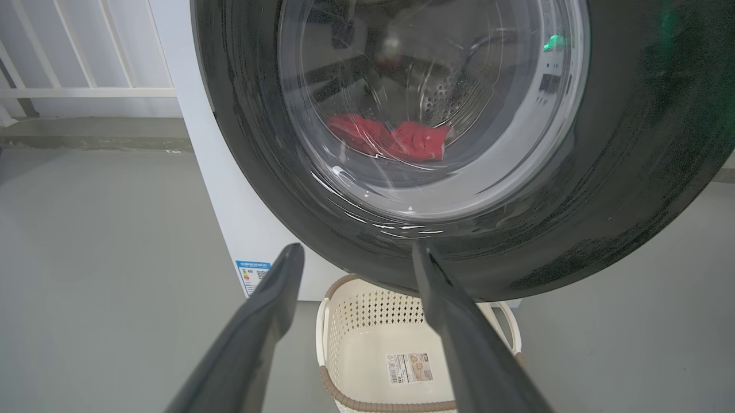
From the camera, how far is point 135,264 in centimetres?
65.5

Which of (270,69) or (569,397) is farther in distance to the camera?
(569,397)

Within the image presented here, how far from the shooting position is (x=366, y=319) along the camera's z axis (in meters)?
0.54

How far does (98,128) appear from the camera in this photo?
112.0 centimetres

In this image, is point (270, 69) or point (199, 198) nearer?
point (270, 69)

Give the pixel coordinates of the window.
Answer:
(396, 138)

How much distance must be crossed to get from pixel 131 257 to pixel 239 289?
1.024 ft

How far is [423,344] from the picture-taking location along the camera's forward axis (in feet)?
1.71

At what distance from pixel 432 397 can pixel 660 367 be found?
45.2 cm

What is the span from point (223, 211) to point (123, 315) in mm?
348

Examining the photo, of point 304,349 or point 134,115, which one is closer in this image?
point 304,349

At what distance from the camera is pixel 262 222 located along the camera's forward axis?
0.46m

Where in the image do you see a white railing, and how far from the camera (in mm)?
(86, 91), 1031 mm

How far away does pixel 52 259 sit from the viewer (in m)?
0.65

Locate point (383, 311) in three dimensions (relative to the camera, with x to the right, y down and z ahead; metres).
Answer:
(0.034, 0.216, 0.543)

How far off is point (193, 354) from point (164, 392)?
2.63 inches

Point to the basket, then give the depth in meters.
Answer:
(368,396), 0.444 meters

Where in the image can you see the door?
(632, 172)

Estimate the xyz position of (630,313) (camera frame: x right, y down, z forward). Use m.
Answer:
(0.587, 0.252, 0.594)

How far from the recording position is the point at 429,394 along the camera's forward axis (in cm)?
44.8

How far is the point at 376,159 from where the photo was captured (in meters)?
0.45
